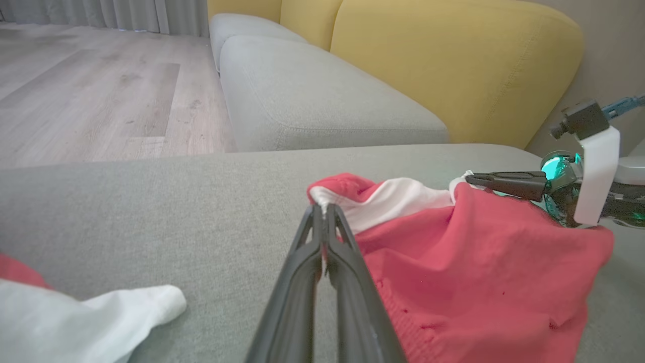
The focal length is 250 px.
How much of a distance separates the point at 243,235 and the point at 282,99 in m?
0.462

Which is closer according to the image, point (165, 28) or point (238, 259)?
point (238, 259)

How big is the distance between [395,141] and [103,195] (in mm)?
578

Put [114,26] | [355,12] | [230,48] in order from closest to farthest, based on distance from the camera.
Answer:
[230,48], [355,12], [114,26]

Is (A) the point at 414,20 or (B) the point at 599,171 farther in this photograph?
(A) the point at 414,20

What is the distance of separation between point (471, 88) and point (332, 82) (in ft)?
1.319

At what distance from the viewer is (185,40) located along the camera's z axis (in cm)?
252.4

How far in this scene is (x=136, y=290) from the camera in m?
0.144

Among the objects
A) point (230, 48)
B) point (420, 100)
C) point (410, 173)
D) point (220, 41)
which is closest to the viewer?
point (410, 173)

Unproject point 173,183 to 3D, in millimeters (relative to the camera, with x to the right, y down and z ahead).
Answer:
(-153, -9, 251)

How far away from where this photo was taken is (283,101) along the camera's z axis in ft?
1.907

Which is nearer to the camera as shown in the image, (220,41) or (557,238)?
(557,238)

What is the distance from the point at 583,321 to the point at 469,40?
2.545ft

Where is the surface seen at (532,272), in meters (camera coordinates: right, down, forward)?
(0.162, 0.062, 0.184)

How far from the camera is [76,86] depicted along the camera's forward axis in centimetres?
122.9

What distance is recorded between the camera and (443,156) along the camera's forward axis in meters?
0.440

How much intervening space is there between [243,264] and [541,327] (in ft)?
0.704

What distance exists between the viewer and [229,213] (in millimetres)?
227

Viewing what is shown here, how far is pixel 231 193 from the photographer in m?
0.250

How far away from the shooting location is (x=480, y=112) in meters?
0.692

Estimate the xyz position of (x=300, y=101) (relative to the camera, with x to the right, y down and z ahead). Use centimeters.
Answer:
(-5.2, -21.9, 59.0)

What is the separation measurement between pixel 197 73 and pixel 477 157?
1.887 meters

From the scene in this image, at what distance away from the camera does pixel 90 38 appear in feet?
6.705
